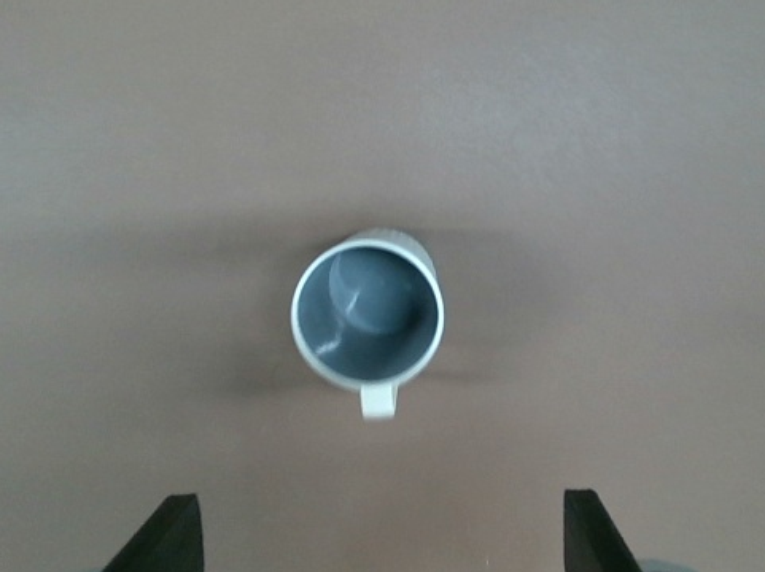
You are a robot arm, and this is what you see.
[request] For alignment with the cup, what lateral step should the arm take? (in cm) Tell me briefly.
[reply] Close to 2.5 cm left.
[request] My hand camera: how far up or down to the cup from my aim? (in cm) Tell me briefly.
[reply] That's 1.2 cm up, gripper frame.
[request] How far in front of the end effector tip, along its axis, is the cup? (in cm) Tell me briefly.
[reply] Approximately 26.1 cm.
